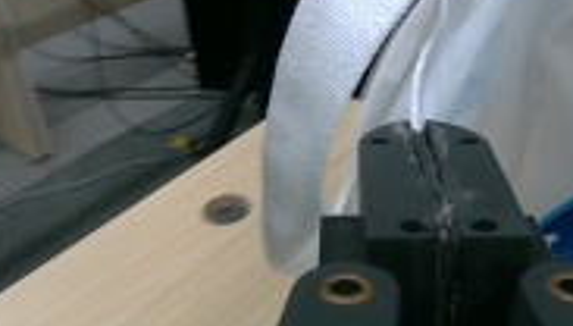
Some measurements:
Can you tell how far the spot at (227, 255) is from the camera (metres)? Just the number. 0.648
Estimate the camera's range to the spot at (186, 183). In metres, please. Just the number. 0.745
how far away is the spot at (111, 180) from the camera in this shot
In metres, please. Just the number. 1.703
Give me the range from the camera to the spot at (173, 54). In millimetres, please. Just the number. 2171
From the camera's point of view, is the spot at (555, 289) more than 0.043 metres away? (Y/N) Y
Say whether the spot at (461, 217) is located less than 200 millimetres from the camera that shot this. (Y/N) Y
